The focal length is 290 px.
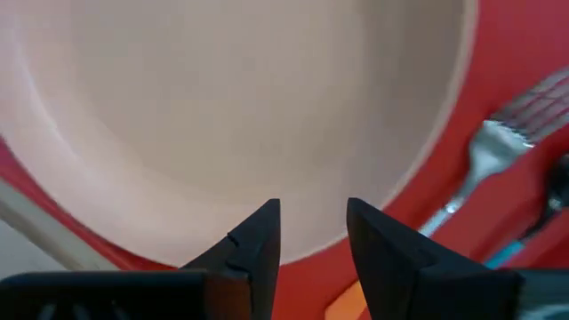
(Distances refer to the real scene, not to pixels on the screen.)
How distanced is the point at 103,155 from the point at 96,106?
32 mm

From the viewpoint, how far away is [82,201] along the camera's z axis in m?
0.183

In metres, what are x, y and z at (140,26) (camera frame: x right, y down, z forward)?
(-0.090, -0.082, 0.173)

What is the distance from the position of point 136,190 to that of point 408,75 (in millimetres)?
180

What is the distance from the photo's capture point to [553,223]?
6.46 inches

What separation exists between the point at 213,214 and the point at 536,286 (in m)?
0.177

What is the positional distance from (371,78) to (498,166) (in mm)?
87

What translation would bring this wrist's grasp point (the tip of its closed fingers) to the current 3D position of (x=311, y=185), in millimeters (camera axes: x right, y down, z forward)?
(3, -4, 67)

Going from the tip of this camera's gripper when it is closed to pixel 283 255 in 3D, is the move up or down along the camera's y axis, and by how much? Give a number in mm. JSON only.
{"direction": "down", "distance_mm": 33}

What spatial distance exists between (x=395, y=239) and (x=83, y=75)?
200 mm

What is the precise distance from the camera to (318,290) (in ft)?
0.667

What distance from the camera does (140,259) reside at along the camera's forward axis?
200mm

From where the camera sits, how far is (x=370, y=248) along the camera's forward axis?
8.3 cm

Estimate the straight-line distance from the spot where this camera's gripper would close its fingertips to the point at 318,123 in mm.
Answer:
75

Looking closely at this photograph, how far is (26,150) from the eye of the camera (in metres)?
0.166

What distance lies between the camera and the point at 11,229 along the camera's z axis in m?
0.234

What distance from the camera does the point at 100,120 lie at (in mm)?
186

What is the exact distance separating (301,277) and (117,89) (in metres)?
0.176

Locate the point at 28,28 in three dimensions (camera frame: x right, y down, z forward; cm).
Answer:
(-14.4, -7.3, 15.8)

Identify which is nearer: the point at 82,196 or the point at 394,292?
the point at 394,292

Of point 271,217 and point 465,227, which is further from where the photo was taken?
point 465,227

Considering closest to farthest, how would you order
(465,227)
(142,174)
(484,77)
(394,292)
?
(394,292) < (484,77) < (465,227) < (142,174)

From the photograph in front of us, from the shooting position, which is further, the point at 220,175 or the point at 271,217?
the point at 220,175

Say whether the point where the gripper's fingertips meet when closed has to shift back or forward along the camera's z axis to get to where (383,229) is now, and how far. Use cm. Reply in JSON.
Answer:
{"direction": "back", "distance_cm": 3.1}

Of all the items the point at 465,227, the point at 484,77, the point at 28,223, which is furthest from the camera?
the point at 28,223

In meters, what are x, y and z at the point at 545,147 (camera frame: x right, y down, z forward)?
(0.139, -0.008, 0.155)

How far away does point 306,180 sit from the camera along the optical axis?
0.179 m
